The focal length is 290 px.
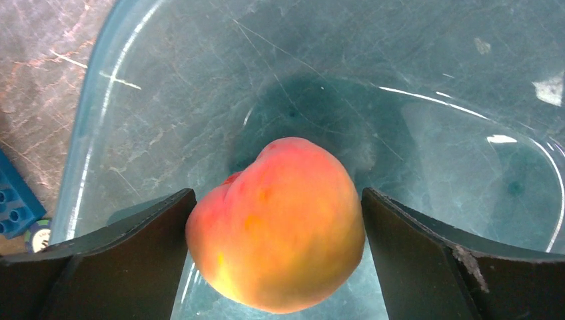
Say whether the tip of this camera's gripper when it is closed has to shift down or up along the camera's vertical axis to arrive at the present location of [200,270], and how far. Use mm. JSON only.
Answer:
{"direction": "down", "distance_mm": 28}

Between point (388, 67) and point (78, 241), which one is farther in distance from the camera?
point (388, 67)

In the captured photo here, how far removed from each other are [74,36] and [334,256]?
21.0 cm

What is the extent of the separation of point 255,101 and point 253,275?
10.3 centimetres

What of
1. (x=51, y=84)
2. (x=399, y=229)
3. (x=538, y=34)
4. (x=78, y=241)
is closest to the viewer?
(x=78, y=241)

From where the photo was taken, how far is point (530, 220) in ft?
0.510

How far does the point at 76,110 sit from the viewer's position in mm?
193

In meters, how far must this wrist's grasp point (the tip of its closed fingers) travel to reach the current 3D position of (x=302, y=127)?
0.044

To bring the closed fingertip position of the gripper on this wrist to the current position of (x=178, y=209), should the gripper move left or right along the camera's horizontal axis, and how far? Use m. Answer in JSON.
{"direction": "left", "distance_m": 0.043}

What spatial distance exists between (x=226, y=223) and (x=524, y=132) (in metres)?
0.160

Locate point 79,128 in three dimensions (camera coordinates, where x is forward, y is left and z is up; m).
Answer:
(0.194, 0.137, 0.022)

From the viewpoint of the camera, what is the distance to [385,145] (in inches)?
6.43

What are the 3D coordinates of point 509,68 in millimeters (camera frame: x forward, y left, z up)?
(149, -119, 48)

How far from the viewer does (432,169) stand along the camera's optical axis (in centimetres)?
16.1

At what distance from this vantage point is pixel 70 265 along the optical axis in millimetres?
62

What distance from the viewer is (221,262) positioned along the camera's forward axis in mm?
108

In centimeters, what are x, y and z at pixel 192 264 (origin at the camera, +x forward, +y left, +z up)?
(19.1, 5.9, -6.9)

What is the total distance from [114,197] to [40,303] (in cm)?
15.4

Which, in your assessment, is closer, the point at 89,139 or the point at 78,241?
the point at 78,241

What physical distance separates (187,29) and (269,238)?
0.139 metres

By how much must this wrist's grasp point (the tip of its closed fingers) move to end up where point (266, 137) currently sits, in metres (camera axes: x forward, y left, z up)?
(0.024, 0.007, 0.031)

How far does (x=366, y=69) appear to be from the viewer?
160 mm

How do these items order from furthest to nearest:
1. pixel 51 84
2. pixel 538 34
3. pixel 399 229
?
1. pixel 51 84
2. pixel 538 34
3. pixel 399 229

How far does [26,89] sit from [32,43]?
0.102 ft

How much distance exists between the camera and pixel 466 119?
155mm

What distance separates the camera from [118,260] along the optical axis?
0.080 metres

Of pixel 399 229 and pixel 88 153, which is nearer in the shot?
pixel 399 229
